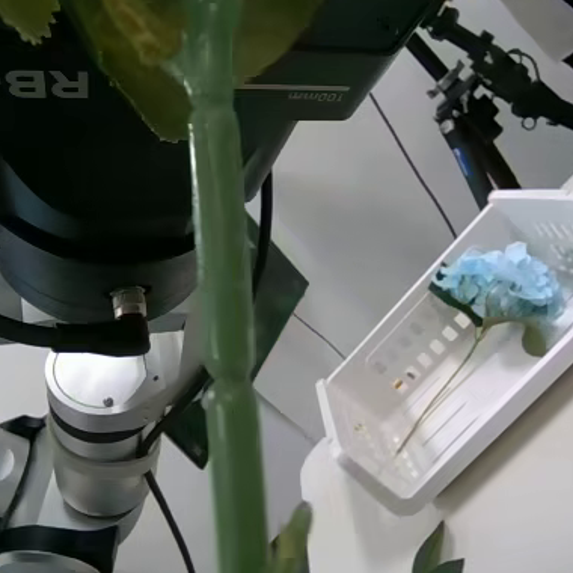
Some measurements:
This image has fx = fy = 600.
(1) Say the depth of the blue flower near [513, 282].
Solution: Roughly 68.2 centimeters.
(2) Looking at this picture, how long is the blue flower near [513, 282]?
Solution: Roughly 13.9 centimeters.
